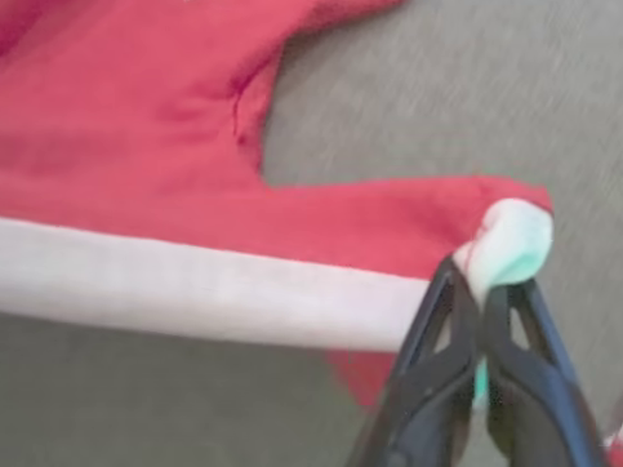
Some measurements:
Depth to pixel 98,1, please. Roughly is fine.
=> Pixel 98,1 sits about 28 cm away.
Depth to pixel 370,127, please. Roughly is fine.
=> Pixel 370,127 sits about 26 cm away.
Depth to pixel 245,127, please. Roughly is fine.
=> Pixel 245,127 sits about 25 cm away.
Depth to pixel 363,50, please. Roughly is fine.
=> Pixel 363,50 sits about 28 cm away.
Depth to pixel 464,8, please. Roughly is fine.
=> Pixel 464,8 sits about 28 cm away.
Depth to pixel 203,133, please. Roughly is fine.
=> Pixel 203,133 sits about 25 cm away.
